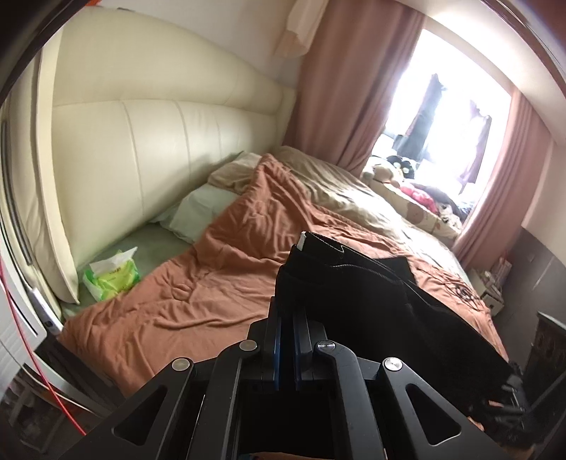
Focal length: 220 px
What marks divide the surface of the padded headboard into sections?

Seam lines run down the headboard and divide it into panels.

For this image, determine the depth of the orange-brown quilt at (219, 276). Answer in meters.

0.541

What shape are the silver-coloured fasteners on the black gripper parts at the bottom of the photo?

The fasteners are round.

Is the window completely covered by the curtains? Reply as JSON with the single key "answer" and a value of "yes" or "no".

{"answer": "no"}

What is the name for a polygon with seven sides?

A heptagon

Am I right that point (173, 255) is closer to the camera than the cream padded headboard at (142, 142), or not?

No.

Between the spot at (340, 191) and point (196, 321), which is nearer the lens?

point (196, 321)

